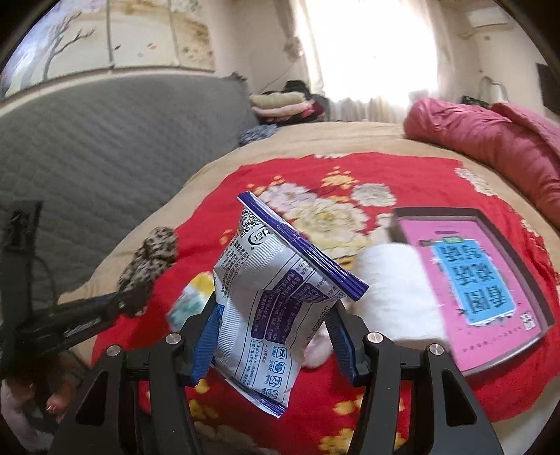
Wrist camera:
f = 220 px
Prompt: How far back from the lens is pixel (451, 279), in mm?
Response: 225 mm

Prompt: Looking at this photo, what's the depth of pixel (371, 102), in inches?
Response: 84.4 in

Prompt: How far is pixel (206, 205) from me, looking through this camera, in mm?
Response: 539 mm

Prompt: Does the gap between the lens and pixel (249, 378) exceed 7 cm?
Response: yes

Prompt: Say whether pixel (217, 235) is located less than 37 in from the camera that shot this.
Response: yes

